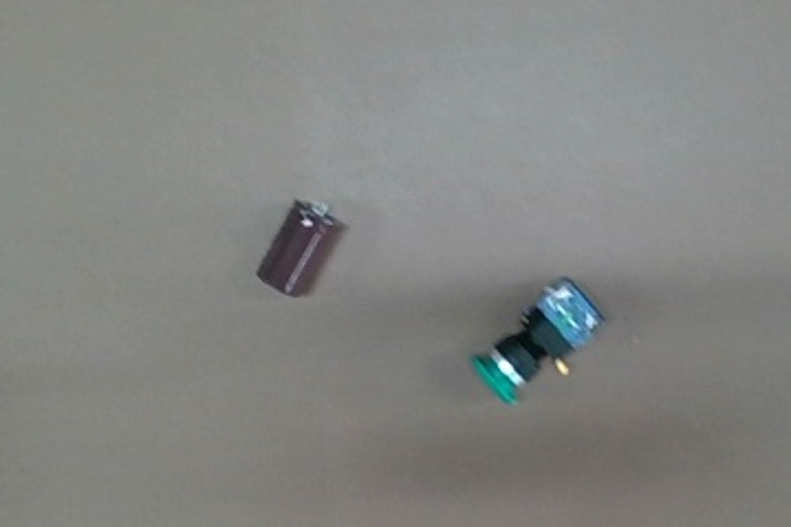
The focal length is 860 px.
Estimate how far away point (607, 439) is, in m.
0.538
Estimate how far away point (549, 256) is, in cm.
51.6
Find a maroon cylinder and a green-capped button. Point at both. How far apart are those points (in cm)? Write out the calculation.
Maroon cylinder: pixel (296, 248), depth ≈ 49.7 cm
Green-capped button: pixel (532, 340), depth ≈ 50.7 cm
Difference across the image ≈ 14.8 cm
Depth difference = 50.7 - 49.7 = 1.0 cm
Total distance = √(difference across the image² + depth difference²) = √(14.8² + 1.0²) = 14.8 cm
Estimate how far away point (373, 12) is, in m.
0.490
